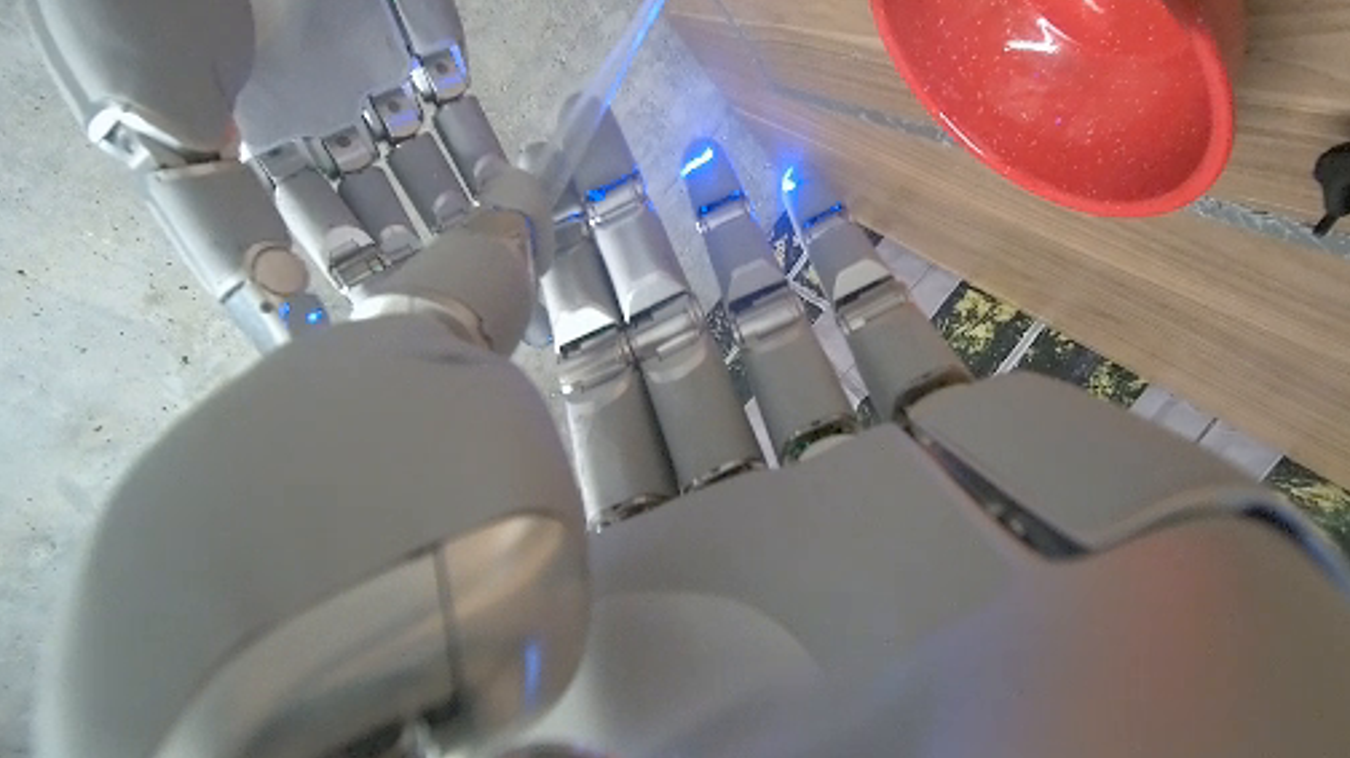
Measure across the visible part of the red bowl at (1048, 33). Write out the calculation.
Real size ~ 14.5 cm
Endpoints: (882, 33), (1244, 33)
Size in pixels = 1244 - 882 = 362 px
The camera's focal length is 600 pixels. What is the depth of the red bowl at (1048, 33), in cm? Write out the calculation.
Depth = focal length * real size / size in pixels = 600 * 14.5 / 362 = 24.0 cm
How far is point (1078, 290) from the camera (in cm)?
49.1
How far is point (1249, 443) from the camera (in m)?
0.46
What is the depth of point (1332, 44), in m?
0.20
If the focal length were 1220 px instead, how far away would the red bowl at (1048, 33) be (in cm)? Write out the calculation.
Depth = focal length * real size / size in pixels = 1220 * 14.5 / 362 = 48.9 cm
